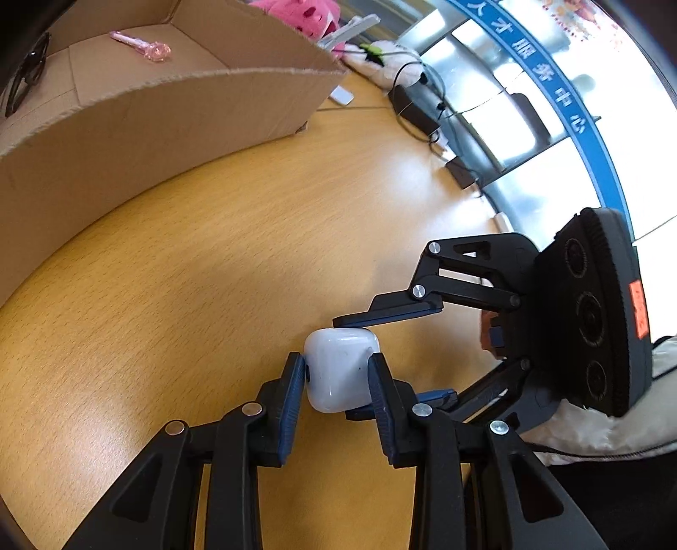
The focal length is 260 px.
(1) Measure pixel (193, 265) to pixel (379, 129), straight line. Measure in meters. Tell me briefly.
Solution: That's roughly 0.376 m.
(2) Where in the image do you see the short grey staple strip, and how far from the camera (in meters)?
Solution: I'd need a view that shows the short grey staple strip, and this one doesn't.
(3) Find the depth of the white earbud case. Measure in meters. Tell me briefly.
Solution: Maybe 0.120 m.
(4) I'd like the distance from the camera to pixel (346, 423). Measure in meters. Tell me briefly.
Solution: About 0.161 m from the camera.
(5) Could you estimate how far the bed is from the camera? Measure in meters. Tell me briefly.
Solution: I can't tell, because I don't see any bed.
